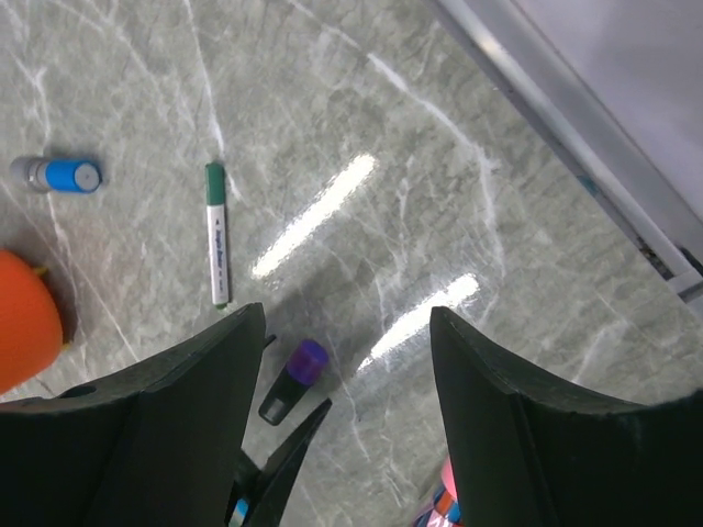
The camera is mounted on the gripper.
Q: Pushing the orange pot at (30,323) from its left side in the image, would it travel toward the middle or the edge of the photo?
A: the middle
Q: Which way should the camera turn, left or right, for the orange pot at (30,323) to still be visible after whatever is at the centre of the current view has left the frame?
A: left
